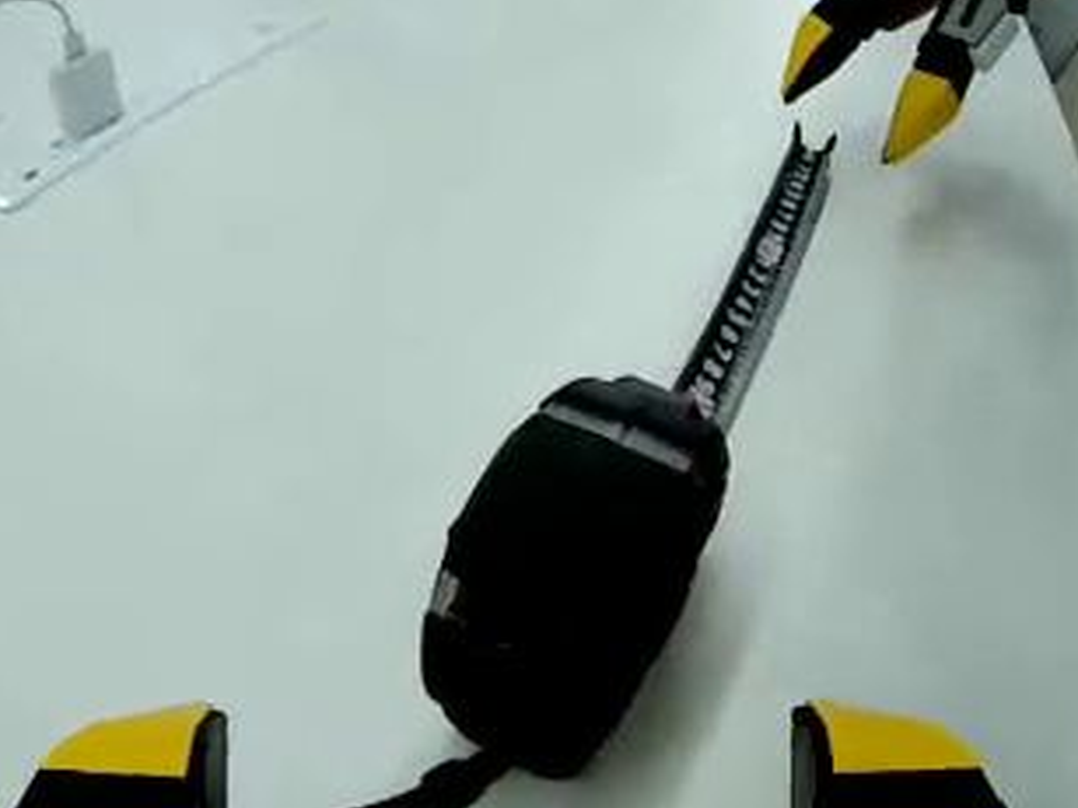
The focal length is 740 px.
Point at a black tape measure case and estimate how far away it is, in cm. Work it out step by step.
Location: (572, 547)
Edges: (463, 511), (675, 617)
Apparent size = √((675 − 463)² + (617 − 511)²) = 237 px
Real size ≈ 4.5 cm
Depth = focal length × real size ÷ apparent size = 740 × 4.5 ÷ 237 = 14.1 cm
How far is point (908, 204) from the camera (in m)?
0.364
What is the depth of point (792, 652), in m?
0.198
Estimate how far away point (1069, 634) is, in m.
0.195
